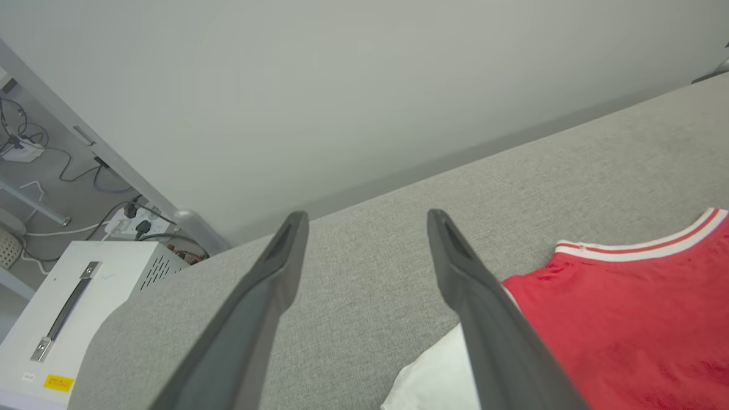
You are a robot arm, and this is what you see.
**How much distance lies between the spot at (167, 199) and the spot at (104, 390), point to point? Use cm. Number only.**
30.4

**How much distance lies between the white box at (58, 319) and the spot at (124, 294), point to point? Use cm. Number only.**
12.9

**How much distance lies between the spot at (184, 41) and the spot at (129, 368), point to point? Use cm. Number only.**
33.5

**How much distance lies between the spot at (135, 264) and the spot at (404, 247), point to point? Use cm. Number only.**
53.7

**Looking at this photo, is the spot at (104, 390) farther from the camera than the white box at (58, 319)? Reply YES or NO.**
NO.

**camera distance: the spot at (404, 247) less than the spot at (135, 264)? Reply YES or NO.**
YES.

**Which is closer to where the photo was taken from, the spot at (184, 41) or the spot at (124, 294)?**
spot at (184, 41)

